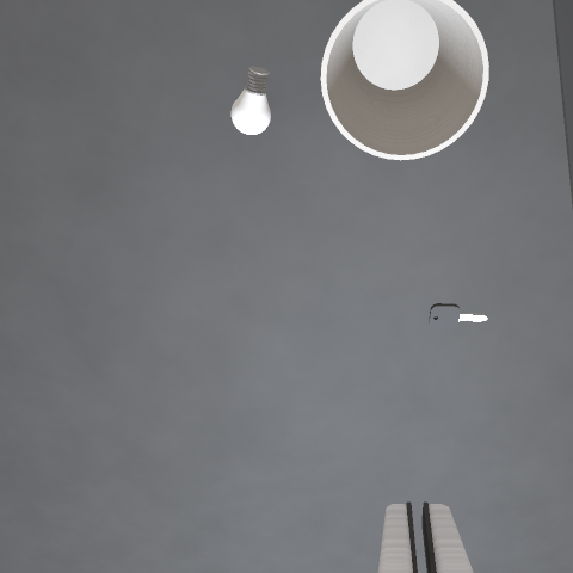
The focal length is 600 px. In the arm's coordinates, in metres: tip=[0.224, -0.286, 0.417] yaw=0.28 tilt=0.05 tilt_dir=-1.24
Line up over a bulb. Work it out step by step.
Bulb: at (252, 104)
Spot straight below the gripper: (373, 63)
Gap right in the image ≈ -0.080 m
Gap up in the image ≈ -0.021 m
Image right, in the arm's axes = (cos(yaw), sin(yaw)) = (cos(0.28), sin(0.28)) = (0.961, 0.276)
Image up, in the arm's axes = (-sin(yaw), cos(yaw)) = (-0.276, 0.961)
Move = gap right * image right + gap up * image up = -0.080 * (0.961, 0.276) + (-0.021) * (-0.276, 0.961) = (-0.071, -0.042) m
Goal = tip + move = (0.224, -0.286) + (-0.071, -0.042) = (0.153, -0.328) m
Length of the move = sqrt((-0.071)^2 + (-0.042)^2) = 0.082 m
Lined up before moving (within 0.02 m)? 0.082 >= 0.02, so no
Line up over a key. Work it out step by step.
Key: at (450, 316)
Spot straight below the gripper: (373, 63)
Gap right in the image ≈ 0.067 m
Gap up in the image ≈ -0.208 m
Image right, in the arm's axes = (cos(yaw), sin(yaw)) = (cos(0.28), sin(0.28)) = (0.961, 0.276)
Image up, in the arm's axes = (-sin(yaw), cos(yaw)) = (-0.276, 0.961)
Move = gap right * image right + gap up * image up = 0.067 * (0.961, 0.276) + (-0.208) * (-0.276, 0.961) = (0.122, -0.181) m
Goal = tip + move = (0.224, -0.286) + (0.122, -0.181) = (0.346, -0.467) m
Length of the move = sqrt(0.122^2 + (-0.181)^2) = 0.218 m
Lined up before moving (within 0.02 m)? 0.218 >= 0.02, so no
